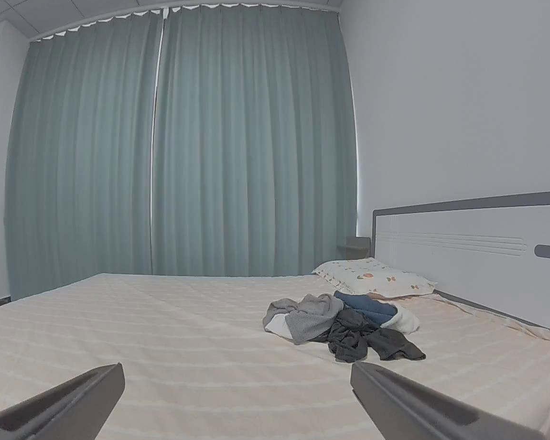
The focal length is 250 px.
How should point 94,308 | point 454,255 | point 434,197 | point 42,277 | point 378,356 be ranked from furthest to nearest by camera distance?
point 42,277 > point 434,197 > point 454,255 > point 94,308 > point 378,356

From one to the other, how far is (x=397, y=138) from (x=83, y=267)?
8.496 feet

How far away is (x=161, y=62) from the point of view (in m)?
1.867

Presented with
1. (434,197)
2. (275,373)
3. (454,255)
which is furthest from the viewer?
(434,197)

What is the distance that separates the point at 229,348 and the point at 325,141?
1873 mm

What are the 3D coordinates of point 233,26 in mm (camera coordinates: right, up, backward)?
(-320, 1807, -1985)

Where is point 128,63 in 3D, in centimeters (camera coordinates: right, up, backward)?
(-126.2, 147.1, -181.7)

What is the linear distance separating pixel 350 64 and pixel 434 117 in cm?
128.6

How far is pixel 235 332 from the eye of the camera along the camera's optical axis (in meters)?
0.683

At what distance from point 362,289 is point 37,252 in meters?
2.626

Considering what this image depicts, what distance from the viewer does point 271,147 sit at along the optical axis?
1990 millimetres

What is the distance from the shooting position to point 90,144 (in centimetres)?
174.5

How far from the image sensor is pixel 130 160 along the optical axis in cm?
180.1

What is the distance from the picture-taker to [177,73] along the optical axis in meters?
1.887

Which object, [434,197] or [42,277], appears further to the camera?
[42,277]

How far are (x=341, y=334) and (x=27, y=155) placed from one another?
286.2 centimetres

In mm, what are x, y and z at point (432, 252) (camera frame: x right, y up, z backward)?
(807, -144, -1167)

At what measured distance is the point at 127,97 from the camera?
1809 millimetres

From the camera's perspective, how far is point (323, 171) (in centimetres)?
206.5

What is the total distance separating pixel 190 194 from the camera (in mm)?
1876

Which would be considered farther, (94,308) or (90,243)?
(90,243)

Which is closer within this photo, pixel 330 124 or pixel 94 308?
pixel 94 308

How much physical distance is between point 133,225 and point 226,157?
0.928 m
